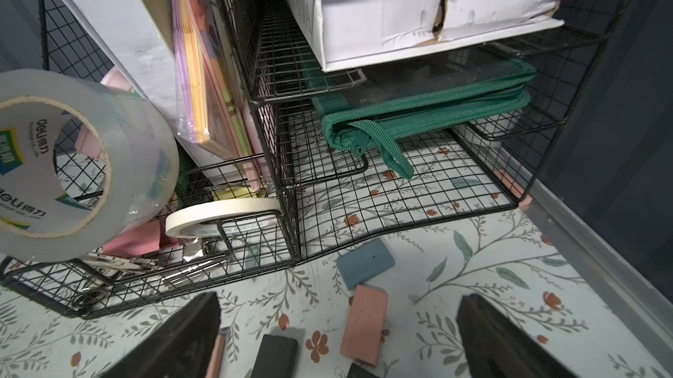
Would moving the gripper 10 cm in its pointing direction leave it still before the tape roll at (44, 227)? no
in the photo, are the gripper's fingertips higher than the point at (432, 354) yes
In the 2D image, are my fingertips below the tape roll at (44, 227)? yes
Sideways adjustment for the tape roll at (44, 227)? left: 18.9 cm
